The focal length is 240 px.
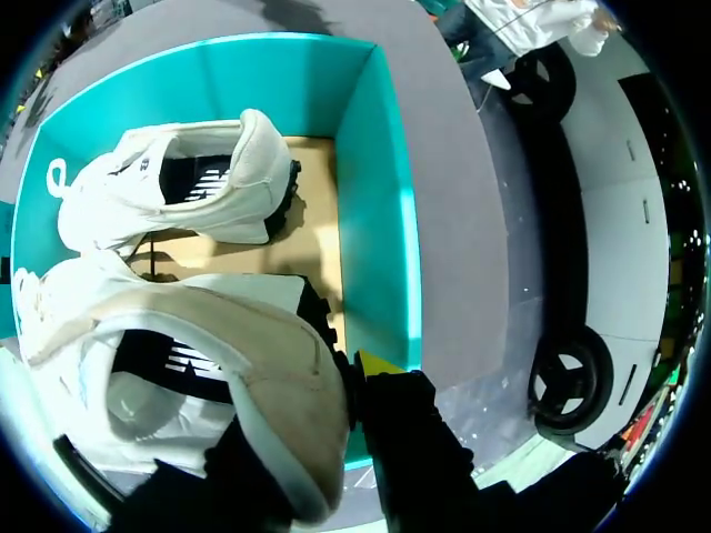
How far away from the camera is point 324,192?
0.244 metres

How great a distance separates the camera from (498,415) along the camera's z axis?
1429mm

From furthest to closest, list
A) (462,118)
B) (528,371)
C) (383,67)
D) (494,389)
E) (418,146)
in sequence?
1. (528,371)
2. (494,389)
3. (462,118)
4. (418,146)
5. (383,67)

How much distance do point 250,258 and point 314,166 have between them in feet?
0.394

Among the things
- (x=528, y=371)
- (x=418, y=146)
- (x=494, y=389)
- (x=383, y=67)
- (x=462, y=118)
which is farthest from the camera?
(x=528, y=371)

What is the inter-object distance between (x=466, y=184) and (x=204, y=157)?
1.103ft

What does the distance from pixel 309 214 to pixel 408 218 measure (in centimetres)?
14.1

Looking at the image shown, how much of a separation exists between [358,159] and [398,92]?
0.702ft

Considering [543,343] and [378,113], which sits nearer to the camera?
[378,113]

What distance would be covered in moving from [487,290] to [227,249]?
1.168 feet

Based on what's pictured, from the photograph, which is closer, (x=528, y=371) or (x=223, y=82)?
(x=223, y=82)

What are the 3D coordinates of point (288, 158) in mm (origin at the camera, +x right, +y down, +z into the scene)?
(-42, -76, 150)

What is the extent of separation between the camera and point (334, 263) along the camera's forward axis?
0.804 feet

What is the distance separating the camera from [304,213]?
23.7 cm

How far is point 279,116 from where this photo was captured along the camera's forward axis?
192 mm

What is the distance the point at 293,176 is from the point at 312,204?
0.232 feet

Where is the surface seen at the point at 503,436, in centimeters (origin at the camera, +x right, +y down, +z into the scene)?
(156.1, 171.4, 148.3)

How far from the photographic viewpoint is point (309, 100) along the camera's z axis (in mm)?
177

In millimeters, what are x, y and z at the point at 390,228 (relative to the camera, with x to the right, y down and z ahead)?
(25, -22, 134)

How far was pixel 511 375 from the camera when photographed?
1445 mm

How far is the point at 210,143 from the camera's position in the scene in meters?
0.150

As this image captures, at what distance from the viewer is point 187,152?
154 mm

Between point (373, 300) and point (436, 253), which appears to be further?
point (436, 253)
